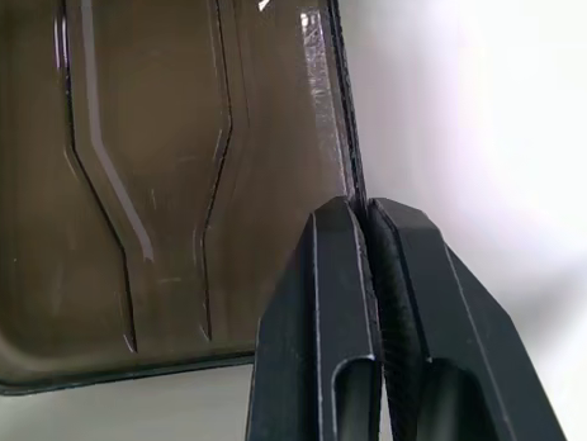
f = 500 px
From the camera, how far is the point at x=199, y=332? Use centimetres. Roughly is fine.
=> ~11cm
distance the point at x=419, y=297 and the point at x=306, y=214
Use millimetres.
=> ~46mm
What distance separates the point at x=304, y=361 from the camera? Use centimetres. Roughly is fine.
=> ~6cm
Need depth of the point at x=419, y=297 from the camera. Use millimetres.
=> ~66mm
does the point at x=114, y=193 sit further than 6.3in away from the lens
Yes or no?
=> no
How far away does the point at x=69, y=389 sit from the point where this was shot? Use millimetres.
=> ~107mm
